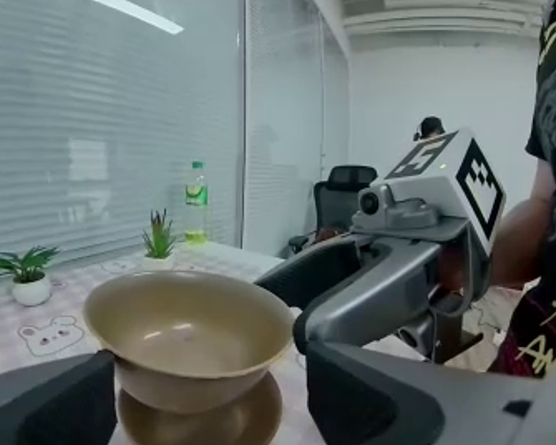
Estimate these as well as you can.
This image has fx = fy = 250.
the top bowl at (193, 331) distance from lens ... 12.7cm.
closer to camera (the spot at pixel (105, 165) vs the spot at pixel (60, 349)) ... The spot at pixel (60, 349).
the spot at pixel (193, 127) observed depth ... 72.9cm.
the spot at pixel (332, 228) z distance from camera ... 168.7cm.
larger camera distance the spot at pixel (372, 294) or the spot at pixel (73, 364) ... The spot at pixel (372, 294).
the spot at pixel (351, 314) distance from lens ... 11.0cm.
